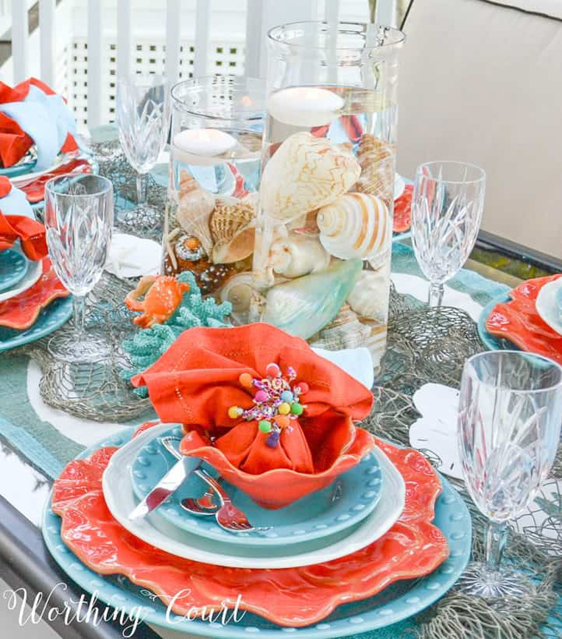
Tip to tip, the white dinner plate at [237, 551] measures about 0.24 meters.
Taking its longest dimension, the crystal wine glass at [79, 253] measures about 0.20 meters.
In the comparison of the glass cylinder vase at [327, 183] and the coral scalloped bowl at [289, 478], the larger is the glass cylinder vase.
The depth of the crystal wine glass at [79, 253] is 1.62 meters.
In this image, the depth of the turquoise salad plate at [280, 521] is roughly 1.32 meters.
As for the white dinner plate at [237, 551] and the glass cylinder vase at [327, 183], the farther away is the glass cylinder vase.
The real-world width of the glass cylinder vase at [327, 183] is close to 0.13 meters.
